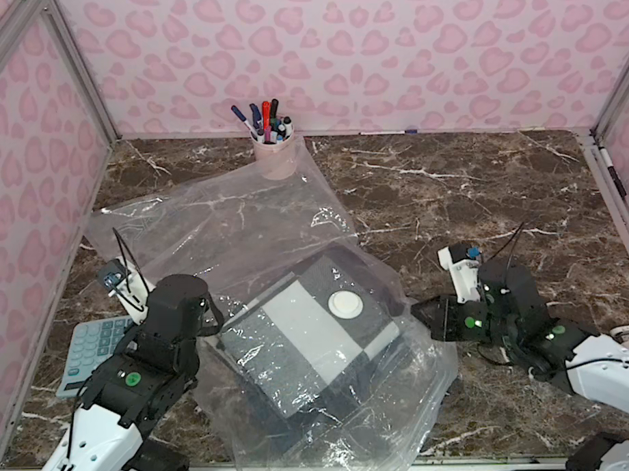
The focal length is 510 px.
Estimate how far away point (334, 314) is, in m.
0.801
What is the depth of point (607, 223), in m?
1.068
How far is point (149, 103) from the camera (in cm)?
120.6
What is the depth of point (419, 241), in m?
1.045
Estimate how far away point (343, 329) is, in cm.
80.5
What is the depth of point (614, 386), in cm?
54.8
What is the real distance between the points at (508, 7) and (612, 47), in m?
0.260
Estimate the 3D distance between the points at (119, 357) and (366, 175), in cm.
70.1
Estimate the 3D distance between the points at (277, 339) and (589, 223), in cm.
70.2
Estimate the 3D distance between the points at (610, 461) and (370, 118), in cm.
82.5
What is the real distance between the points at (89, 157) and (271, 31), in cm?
52.5
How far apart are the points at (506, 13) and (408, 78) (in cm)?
24.1
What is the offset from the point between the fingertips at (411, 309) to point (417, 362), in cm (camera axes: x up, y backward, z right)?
-8.4, 0.6, 0.8
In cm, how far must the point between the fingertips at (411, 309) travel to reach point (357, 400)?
18.6
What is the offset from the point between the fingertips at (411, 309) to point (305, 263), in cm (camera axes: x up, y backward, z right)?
7.1, -3.5, -17.6
